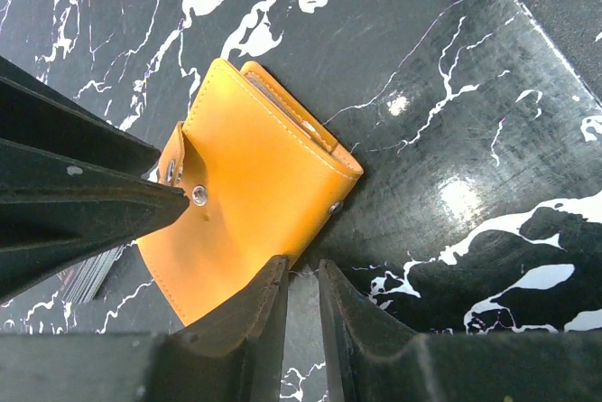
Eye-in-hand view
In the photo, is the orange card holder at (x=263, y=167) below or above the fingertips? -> The orange card holder at (x=263, y=167) appears above the fingertips in the photo.
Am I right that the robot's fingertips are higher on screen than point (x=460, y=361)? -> Yes.
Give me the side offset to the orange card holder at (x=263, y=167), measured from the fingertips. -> Probably 0.014 m left.
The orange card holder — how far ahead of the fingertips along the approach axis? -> 0.026 m ahead.
